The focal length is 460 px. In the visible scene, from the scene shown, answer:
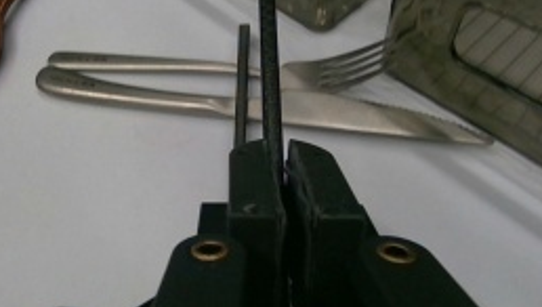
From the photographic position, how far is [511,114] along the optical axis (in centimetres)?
19.6

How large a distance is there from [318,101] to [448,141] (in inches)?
2.39

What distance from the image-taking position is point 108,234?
0.195 metres

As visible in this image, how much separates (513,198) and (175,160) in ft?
0.476

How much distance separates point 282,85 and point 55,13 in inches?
6.36

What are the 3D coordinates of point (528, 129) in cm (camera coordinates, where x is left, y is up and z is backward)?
(-10.4, 1.0, -19.5)

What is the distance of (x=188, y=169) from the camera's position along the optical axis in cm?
21.1

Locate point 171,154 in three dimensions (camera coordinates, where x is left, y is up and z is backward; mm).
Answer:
(48, 0, -216)

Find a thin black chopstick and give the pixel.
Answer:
(267,17)

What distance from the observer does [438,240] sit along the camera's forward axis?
0.609ft

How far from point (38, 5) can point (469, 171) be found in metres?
0.273

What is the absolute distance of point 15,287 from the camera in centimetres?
18.4

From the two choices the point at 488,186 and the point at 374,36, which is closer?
the point at 488,186

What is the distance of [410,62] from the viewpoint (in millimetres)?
220

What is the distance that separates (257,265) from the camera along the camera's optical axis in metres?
0.074

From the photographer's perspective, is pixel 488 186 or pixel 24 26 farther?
pixel 24 26

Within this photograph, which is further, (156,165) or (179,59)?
(179,59)

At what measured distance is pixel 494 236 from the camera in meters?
0.186
